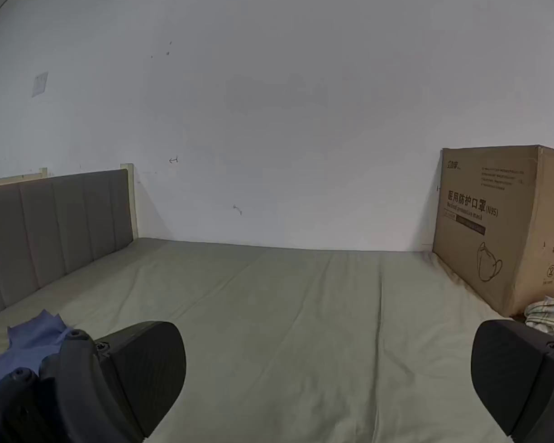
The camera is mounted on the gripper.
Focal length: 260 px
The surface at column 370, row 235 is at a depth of 109.9 centimetres.
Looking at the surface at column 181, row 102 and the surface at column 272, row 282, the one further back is the surface at column 181, row 102.
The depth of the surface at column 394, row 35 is 86.0 centimetres.
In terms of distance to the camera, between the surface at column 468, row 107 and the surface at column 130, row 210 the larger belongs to the surface at column 130, row 210.
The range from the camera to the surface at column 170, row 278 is 82.5 centimetres.
